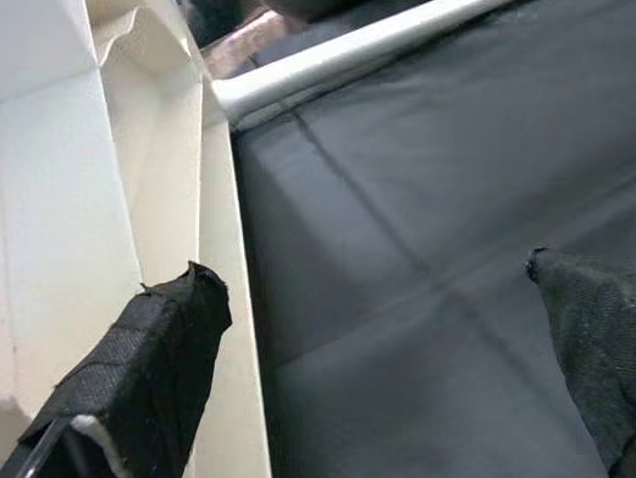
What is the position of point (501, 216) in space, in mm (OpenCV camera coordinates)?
(100, -12, 263)

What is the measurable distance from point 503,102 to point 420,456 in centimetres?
27.7

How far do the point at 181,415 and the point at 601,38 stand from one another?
17.07 inches

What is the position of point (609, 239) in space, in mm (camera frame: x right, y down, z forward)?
(135, 0, 219)

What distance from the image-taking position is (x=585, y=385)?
0.082m

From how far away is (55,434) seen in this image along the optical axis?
0.059 metres

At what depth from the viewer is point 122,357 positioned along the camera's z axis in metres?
0.069

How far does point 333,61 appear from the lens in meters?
0.442

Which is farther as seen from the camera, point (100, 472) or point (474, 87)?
point (474, 87)

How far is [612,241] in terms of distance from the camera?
0.217 meters

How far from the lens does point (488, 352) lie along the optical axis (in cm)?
19.7

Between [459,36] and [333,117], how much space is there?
0.163 meters

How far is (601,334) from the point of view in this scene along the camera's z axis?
0.252ft

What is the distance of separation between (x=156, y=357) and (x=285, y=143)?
0.360 m

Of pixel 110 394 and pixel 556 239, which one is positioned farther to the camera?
pixel 556 239

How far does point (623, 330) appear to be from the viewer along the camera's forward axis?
0.071m

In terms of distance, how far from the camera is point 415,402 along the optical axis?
0.192 metres

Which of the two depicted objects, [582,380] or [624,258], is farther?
[624,258]

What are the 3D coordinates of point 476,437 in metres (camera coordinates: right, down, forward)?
(0.057, 0.071, 0.172)

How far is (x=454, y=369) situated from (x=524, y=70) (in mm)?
288

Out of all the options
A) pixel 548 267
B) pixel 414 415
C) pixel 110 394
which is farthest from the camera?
pixel 414 415

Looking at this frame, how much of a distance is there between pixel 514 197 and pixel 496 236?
1.32 inches

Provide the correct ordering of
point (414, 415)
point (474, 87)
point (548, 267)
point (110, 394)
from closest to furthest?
point (110, 394)
point (548, 267)
point (414, 415)
point (474, 87)
